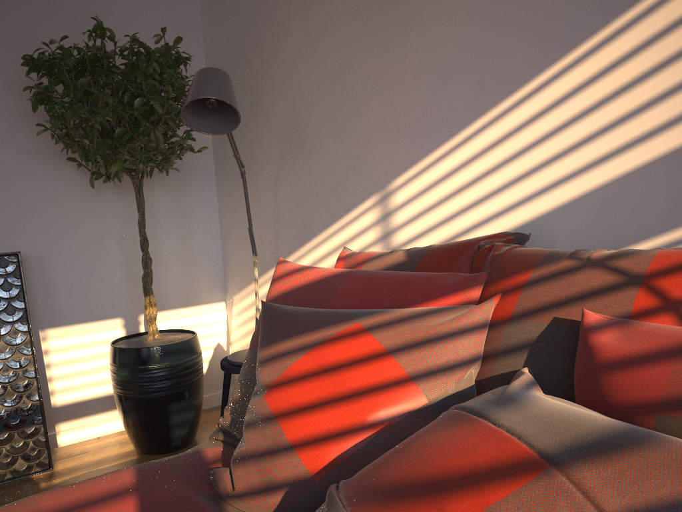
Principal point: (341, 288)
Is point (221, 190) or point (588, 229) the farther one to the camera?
point (221, 190)

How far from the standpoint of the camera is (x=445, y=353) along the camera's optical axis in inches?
49.1

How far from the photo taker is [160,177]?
323 centimetres

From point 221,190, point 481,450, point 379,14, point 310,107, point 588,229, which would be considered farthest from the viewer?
point 221,190

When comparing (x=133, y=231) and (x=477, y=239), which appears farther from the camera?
(x=133, y=231)

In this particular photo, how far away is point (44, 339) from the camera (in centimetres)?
295

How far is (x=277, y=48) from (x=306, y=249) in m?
0.93

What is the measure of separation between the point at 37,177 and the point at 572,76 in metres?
2.48

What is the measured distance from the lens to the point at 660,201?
1.40 metres

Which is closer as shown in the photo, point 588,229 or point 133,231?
point 588,229

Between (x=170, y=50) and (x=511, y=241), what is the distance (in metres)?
1.77

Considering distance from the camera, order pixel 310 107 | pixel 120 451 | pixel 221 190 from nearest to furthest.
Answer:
pixel 310 107
pixel 120 451
pixel 221 190

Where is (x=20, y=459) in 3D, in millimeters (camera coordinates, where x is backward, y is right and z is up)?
(-2674, -1454, -775)

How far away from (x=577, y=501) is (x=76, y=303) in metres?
2.87

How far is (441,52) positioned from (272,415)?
1300 millimetres

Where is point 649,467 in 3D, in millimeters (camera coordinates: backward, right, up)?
(-666, 349, -201)

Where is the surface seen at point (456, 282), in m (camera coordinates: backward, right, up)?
(-1.45, 0.28, 0.02)

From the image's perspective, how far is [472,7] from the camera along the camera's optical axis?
178 centimetres

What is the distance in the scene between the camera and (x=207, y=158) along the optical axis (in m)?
3.38

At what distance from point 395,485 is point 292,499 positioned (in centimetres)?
41

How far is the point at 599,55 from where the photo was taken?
58.2 inches

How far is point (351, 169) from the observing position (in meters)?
2.36

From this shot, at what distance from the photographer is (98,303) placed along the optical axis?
122 inches
